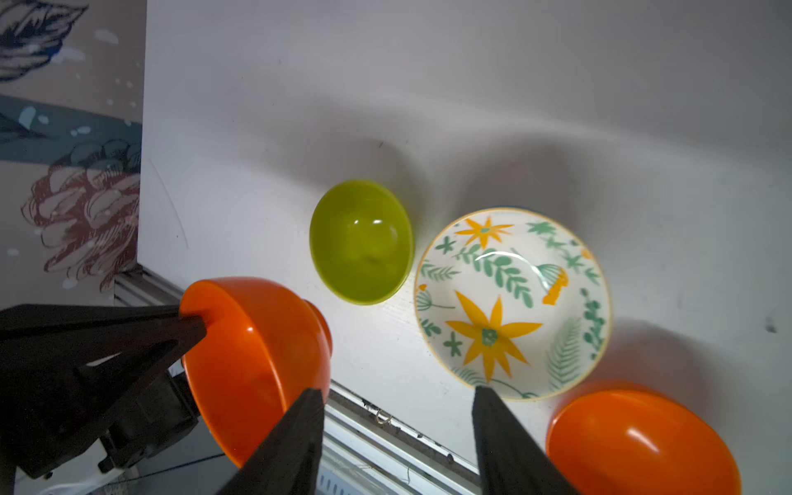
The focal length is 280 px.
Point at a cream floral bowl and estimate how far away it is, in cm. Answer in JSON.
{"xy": [512, 298], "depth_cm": 22.4}
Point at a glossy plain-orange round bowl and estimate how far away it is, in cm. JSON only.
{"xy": [628, 444], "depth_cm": 23.2}
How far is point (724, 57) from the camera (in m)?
0.196
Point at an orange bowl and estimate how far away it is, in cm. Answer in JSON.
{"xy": [254, 308], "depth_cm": 14.1}
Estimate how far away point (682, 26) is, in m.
0.202
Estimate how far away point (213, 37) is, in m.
0.366
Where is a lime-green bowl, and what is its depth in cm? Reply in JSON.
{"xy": [361, 229], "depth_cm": 29.7}
